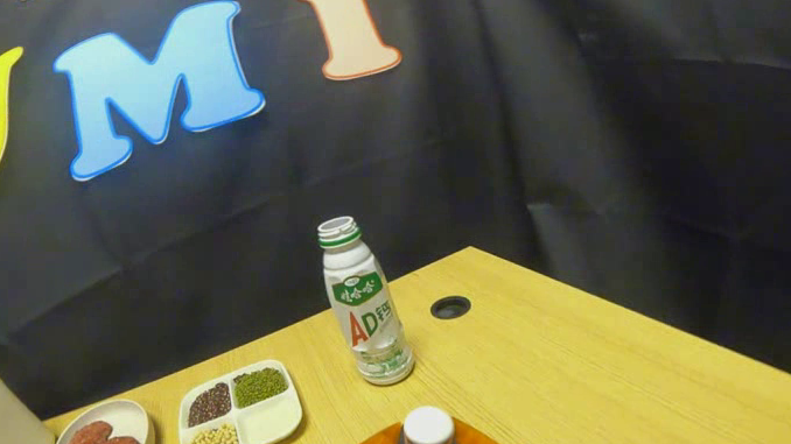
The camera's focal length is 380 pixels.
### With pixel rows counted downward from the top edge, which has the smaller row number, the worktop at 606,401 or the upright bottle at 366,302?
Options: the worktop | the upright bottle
the upright bottle

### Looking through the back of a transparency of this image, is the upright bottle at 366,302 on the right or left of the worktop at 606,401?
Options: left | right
right

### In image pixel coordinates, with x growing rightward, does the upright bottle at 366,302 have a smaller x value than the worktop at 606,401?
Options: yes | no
yes

